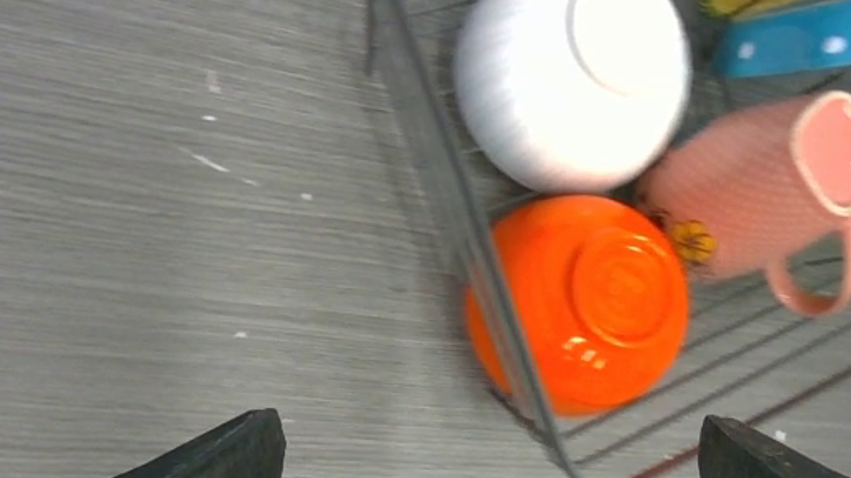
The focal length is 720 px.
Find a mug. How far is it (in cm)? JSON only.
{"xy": [773, 182], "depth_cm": 30.5}
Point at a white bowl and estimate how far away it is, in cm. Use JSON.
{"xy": [572, 67], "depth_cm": 30.8}
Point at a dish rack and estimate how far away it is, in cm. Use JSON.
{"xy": [763, 358], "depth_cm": 43.7}
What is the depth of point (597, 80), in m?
0.309
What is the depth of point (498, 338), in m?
0.310
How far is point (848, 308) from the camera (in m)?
0.464
